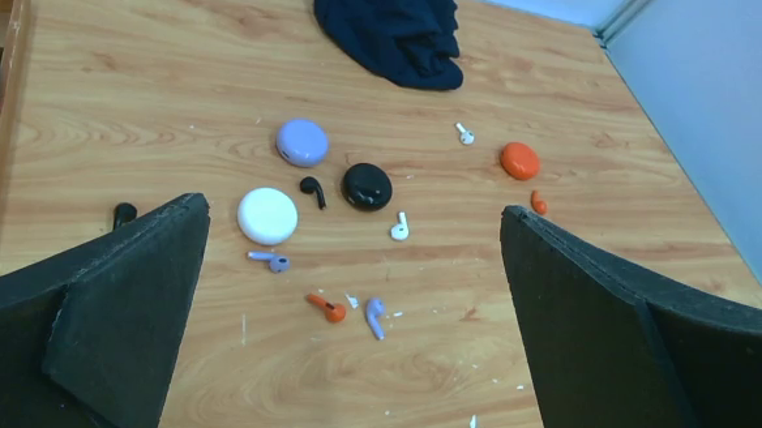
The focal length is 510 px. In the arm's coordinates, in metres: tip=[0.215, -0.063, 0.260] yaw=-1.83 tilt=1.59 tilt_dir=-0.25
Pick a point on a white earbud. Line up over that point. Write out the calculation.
White earbud: at (398, 231)
Going straight down, the gripper lands at: (195, 413)
Gap right in the image ≈ 0.149 m
Gap up in the image ≈ 0.173 m
Image right, in the arm's axes = (cos(yaw), sin(yaw)) = (cos(-1.83), sin(-1.83)) = (-0.256, -0.967)
Image up, in the arm's axes = (-sin(yaw), cos(yaw)) = (0.967, -0.256)
Move = gap right × image right + gap up × image up = 0.149 × (-0.256, -0.967) + 0.173 × (0.967, -0.256) = (0.129, -0.188) m
Goal = tip + move = (0.215, -0.063) + (0.129, -0.188) = (0.344, -0.251) m
Distance to move = √(0.129² + (-0.188)²) = 0.228 m
Lined up before moving (within 0.02 m)? 0.228 ≥ 0.02, so no
